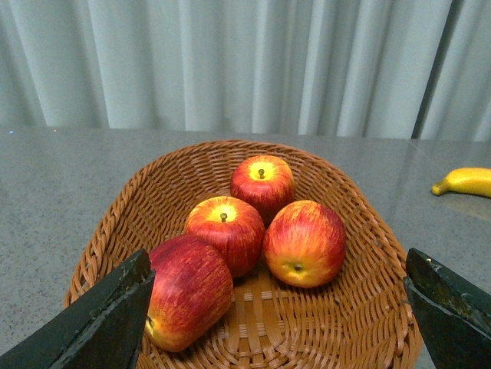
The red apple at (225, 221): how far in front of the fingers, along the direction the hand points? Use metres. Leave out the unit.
0.128
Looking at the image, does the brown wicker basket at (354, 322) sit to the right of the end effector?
yes
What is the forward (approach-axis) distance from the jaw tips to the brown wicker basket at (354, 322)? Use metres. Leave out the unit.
0.069
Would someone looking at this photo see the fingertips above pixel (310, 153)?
no
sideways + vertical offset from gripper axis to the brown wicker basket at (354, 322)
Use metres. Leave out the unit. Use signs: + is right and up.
0.072, -0.129
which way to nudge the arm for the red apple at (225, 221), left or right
left
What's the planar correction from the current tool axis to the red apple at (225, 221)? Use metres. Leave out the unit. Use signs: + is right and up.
-0.025, -0.079
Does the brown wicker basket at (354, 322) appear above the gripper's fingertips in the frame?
no
